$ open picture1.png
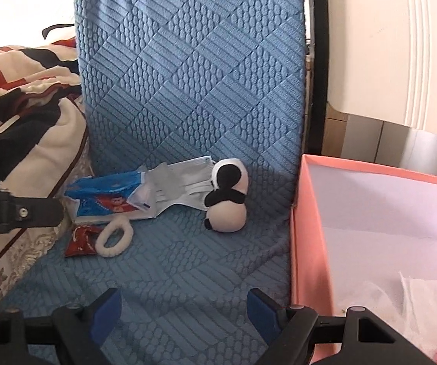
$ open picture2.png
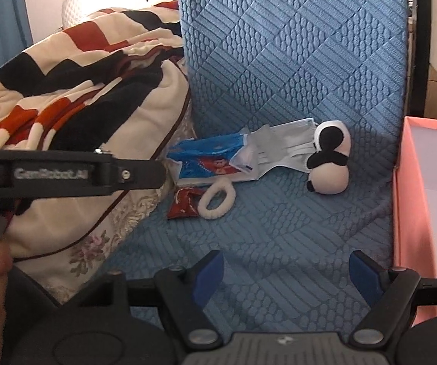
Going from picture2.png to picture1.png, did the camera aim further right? Yes.
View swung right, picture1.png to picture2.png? No.
